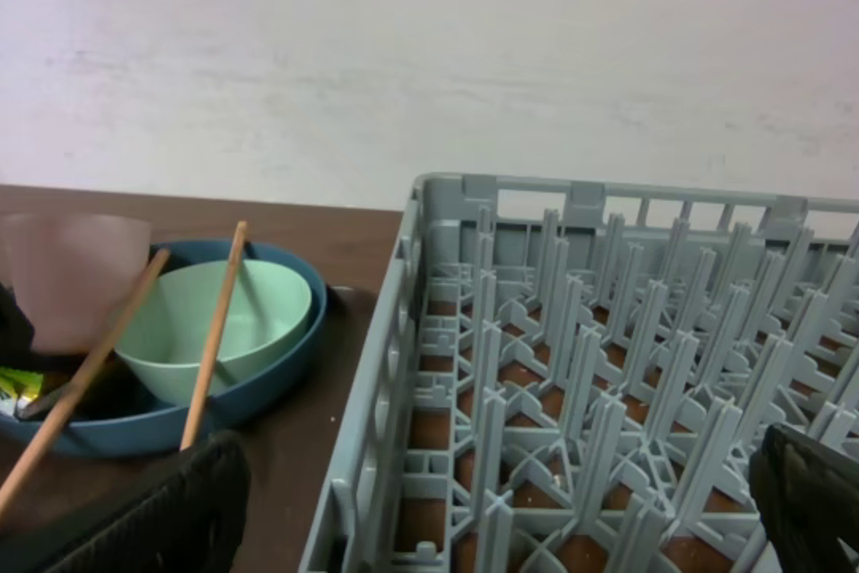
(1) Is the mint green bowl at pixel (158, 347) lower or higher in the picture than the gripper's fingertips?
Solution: In the picture, the mint green bowl at pixel (158, 347) appears higher than the gripper's fingertips.
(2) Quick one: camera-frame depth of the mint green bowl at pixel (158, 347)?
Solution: The mint green bowl at pixel (158, 347) sits about 343 millimetres away.
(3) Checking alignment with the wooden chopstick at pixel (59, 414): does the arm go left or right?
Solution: Left, I think.
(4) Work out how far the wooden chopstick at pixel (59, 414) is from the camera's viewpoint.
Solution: I'd estimate 240 millimetres.
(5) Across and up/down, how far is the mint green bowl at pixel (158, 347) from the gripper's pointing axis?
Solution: Aligning the claw with the mint green bowl at pixel (158, 347) in the tool frame takes 225 millimetres left and 110 millimetres down.
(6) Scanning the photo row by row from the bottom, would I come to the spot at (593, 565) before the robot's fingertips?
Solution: Yes.
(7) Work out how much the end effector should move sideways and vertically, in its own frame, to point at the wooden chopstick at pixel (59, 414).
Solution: In the tool frame, pointing the fingers straight at the wooden chopstick at pixel (59, 414) calls for a shift of 203 millimetres left and 84 millimetres down.
